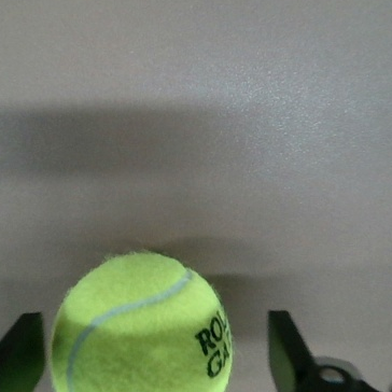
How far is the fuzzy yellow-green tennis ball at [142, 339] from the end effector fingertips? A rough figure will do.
roughly 1 inch

